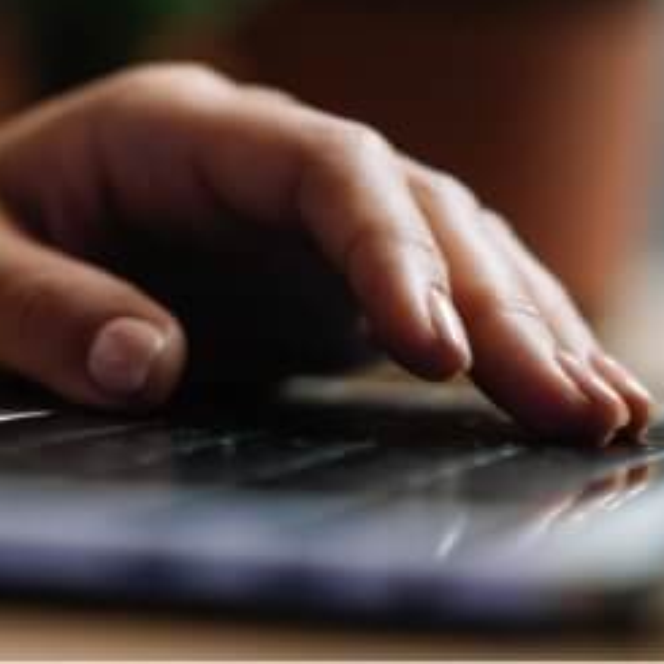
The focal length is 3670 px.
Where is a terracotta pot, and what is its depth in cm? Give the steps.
Location: (494, 96)
Edges: (261, 9), (657, 161)
Size in pixels = √((657 - 261)² + (161 - 9)²) = 424 px
Actual size ≈ 13.0 cm
Distance from the camera = focal length · actual size / size in pixels = 3670 · 13.0 / 424 = 112.5 cm
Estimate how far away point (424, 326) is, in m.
0.635
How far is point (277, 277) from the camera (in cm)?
71.1
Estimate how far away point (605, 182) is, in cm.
112.8
